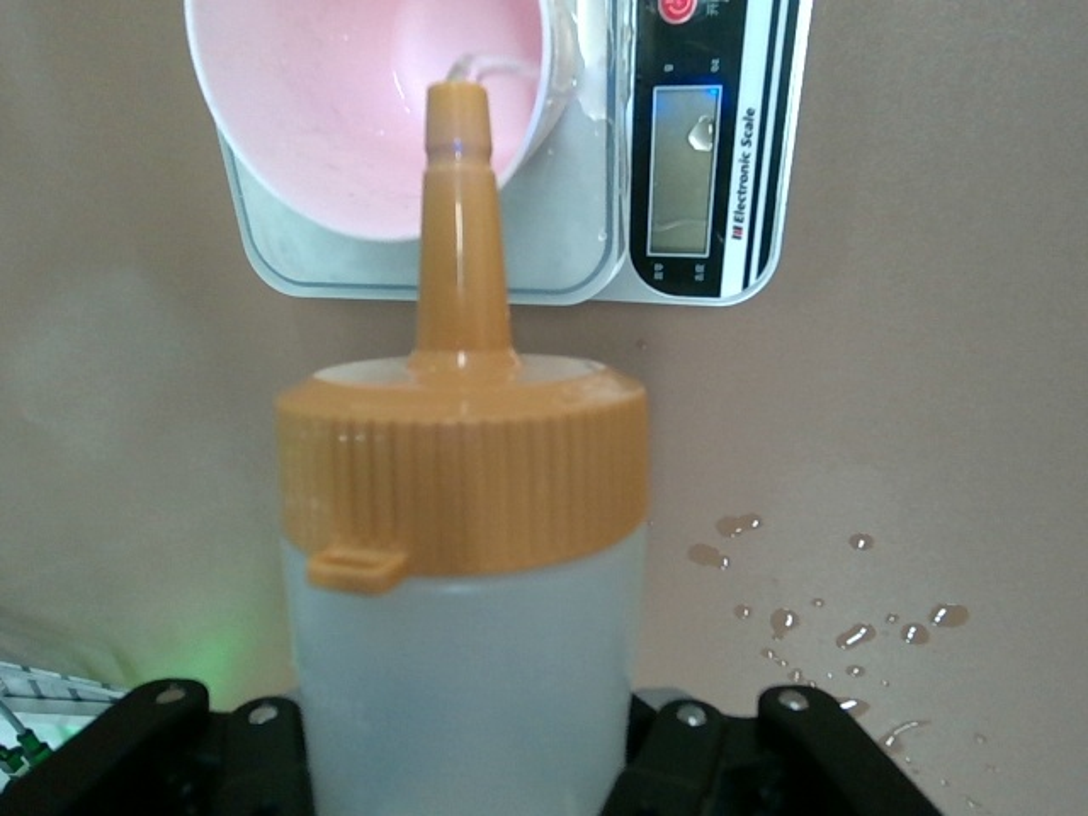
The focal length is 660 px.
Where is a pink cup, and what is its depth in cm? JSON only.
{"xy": [315, 84], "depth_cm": 18.8}
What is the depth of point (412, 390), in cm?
7.6
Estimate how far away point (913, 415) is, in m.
0.260
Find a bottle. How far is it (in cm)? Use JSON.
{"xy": [466, 476], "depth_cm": 7.2}
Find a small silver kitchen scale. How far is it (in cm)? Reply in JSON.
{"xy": [651, 196], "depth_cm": 22.5}
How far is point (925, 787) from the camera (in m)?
0.344
